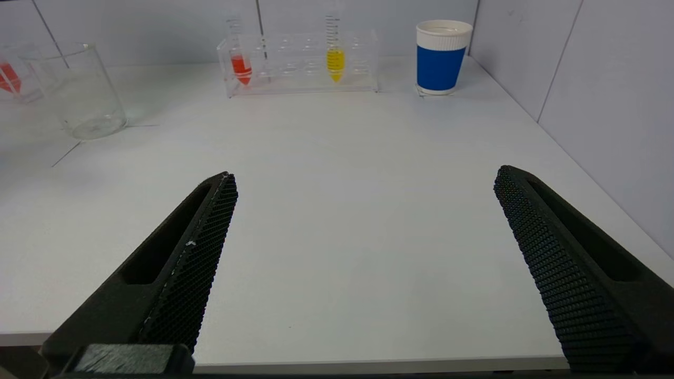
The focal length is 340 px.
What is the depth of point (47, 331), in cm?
22.6
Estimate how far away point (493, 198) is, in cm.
32.3
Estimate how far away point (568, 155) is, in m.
0.379
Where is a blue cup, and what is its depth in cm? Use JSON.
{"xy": [443, 35], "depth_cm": 44.8}
